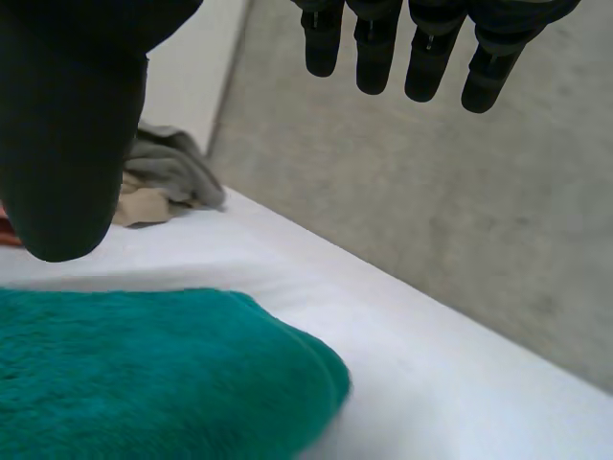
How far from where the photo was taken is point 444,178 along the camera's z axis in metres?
0.61

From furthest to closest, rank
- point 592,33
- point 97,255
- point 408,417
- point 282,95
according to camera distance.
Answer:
point 282,95, point 592,33, point 97,255, point 408,417

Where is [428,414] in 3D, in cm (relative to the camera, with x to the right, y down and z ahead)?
(10.4, 15.6, 31.1)

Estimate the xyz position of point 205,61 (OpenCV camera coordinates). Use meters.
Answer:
(-0.223, -0.376, 0.856)

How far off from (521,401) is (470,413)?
95mm

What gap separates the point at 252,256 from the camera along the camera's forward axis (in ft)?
1.71

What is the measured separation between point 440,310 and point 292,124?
470mm

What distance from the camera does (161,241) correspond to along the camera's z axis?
1.530 feet

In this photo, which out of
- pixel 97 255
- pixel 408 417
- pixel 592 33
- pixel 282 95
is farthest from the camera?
pixel 282 95

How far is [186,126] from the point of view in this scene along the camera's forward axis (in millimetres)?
887

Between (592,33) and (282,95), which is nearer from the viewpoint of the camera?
(592,33)

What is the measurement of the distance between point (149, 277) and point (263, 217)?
0.39 m

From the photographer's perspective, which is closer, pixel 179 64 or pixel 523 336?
pixel 523 336

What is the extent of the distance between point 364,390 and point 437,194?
0.40 metres

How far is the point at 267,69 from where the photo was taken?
2.749 ft

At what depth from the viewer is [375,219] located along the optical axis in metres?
0.69

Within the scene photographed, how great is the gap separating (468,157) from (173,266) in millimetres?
464

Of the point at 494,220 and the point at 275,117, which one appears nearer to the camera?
the point at 494,220

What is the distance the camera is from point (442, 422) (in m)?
0.31

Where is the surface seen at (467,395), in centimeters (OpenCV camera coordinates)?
(15.8, 16.2, 36.0)

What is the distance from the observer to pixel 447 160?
60.9cm

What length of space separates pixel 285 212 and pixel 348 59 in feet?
1.07

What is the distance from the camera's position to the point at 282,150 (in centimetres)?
81.6
